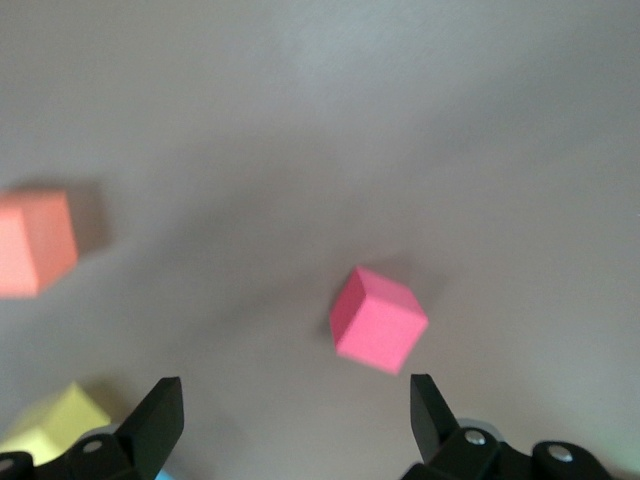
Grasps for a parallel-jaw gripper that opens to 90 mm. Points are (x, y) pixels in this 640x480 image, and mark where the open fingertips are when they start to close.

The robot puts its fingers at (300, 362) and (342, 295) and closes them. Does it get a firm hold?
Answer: No

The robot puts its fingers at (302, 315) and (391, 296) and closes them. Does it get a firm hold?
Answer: No

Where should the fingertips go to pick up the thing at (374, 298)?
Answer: [[330, 335], [416, 291]]

